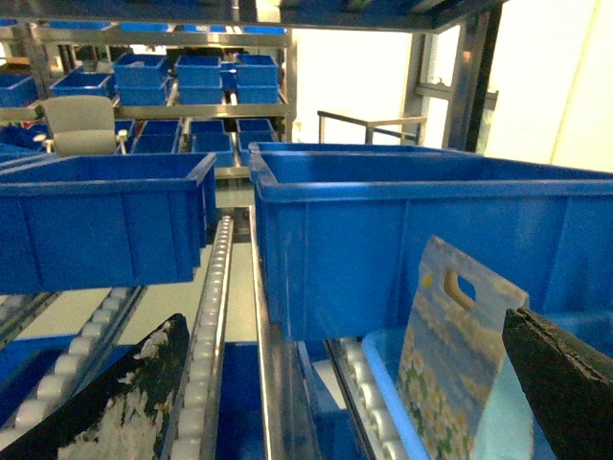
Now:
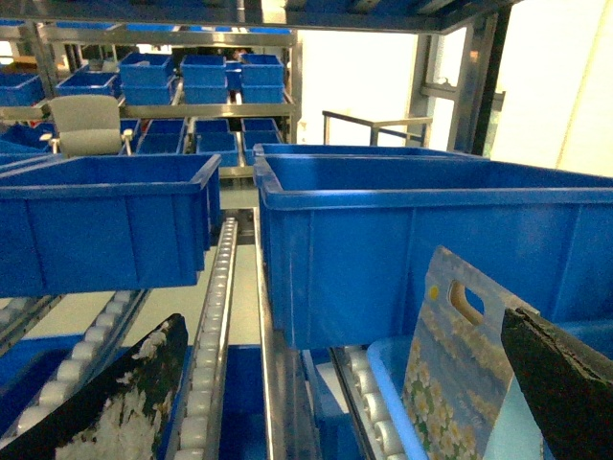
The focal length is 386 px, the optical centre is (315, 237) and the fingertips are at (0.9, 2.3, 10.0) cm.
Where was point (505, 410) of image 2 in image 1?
[495, 391]
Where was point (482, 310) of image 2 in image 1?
[474, 295]
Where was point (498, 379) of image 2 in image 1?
[489, 361]
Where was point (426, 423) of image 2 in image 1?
[420, 409]
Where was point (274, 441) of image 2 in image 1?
[271, 429]
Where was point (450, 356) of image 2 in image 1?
[443, 341]
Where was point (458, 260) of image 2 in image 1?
[450, 248]
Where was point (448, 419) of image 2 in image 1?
[441, 403]
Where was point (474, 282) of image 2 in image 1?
[466, 268]
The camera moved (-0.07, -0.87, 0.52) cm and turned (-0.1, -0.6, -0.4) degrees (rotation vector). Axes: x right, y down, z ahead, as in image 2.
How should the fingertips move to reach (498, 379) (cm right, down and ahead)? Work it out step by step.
In image 1: (489, 361)
Lens distortion: small
Without the rotation = (489, 361) rotated by (0.1, 0.6, 0.4) degrees = (493, 362)
Shift in y = 362 - 379 = -17 px
Pixels from centre = 362 - 237 = 125 px
Depth = (focal length × move down - pixels from centre × move ahead) / shift = (386 × (-0.87) - 125 × 0.52) / (-17) = (-335.82 - 65) / (-17) = -400.82 / (-17) = 23.6 cm
Right of the camera ≈ 11.3 cm
Down from the camera ≈ 8.8 cm
From the fingertips = (right, down, depth) - fingertips = (11.3, 8.8, 23.6) - (0.9, 2.3, 10.0) = (10.4, 6.5, 13.6) cm
If I closed now, would that point be between the fingertips? no
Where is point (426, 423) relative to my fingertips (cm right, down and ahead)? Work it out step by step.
In image 1: (420, 409)
Lens distortion: small
Without the rotation = (420, 409) rotated by (0.1, 0.6, 0.4) degrees = (423, 409)
Shift in y = 409 - 423 = -14 px
Pixels from centre = 409 - 237 = 172 px
Depth = (focal length × move down - pixels from centre × move ahead) / shift = (386 × (-0.87) - 172 × 0.52) / (-14) = (-335.82 - 89.44) / (-14) = -425.26 / (-14) = 30.4 cm
Right of the camera ≈ 8.8 cm
Down from the camera ≈ 14.8 cm
From the fingertips = (right, down, depth) - fingertips = (8.8, 14.8, 30.4) - (0.9, 2.3, 10.0) = (7.9, 12.5, 20.4) cm
If I closed now, would that point be between the fingertips? no
